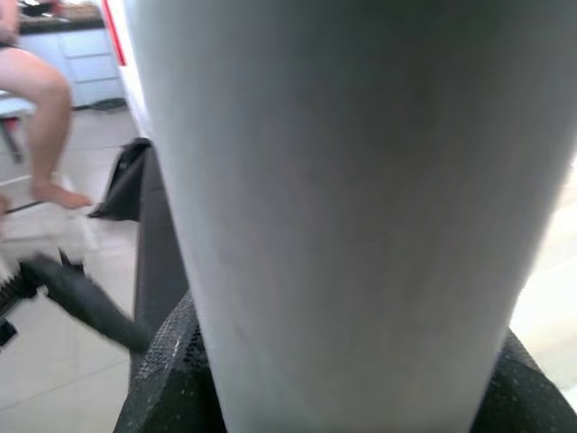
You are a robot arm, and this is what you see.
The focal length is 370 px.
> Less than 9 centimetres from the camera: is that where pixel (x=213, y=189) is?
yes
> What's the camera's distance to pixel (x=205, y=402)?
Pixel (x=205, y=402) appears at a camera distance of 6.1 centimetres.
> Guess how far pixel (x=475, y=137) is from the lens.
The z-distance from the camera to pixel (x=475, y=137) is 4.4 centimetres.
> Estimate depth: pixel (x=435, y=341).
Along the camera's viewing axis, pixel (x=435, y=341) is 5.7 centimetres out.
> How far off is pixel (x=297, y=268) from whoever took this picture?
From the lens, pixel (x=297, y=268) is about 5.3 centimetres away.
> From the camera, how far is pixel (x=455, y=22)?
In camera coordinates, pixel (x=455, y=22) has a depth of 4.0 centimetres.
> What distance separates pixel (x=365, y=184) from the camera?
The distance from the camera to pixel (x=365, y=184) comes out to 4.7 centimetres.
